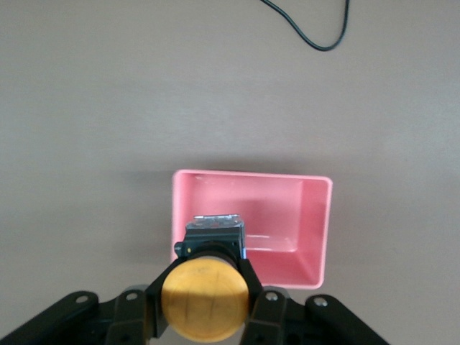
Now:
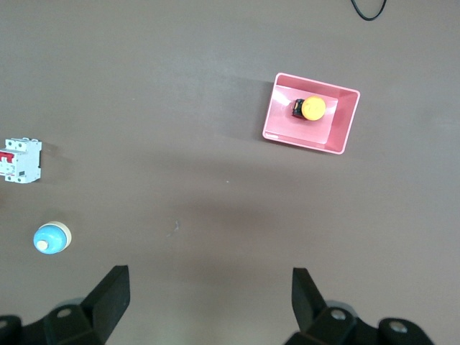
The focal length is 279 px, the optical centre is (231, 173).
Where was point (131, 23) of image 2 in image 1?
out of view
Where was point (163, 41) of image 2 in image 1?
[5, 136]
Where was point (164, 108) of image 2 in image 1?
[27, 238]
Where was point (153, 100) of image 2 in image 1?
[7, 229]
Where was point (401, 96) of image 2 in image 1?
[404, 157]
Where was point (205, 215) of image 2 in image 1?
out of view
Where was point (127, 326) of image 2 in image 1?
out of view
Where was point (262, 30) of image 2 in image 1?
[159, 93]
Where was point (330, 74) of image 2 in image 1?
[281, 142]
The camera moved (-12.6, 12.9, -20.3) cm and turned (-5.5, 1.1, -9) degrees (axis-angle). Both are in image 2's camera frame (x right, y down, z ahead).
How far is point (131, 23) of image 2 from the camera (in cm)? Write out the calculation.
Match in image 1: out of view, so can't triangulate
Estimated depth ≈ 49.6 cm
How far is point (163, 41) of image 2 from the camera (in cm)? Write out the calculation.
Match in image 1: (5, 136)
Lens distortion: small
Corrected for the turn = (5, 136) rotated by (5.5, -1.1, 9) degrees = (2, 71)
Shift in x = 2 − 163 = -161 px
Pixels from centre = 2 − 231 = -229 px
Depth = (focal length × move right − pixels from centre × move ahead) / shift = (279 × (-12.6) − (-229) × (-20.3)) / (-161) = (-3515.4 − 4648.7) / (-161) = -8164.1 / (-161) = 50.7 cm
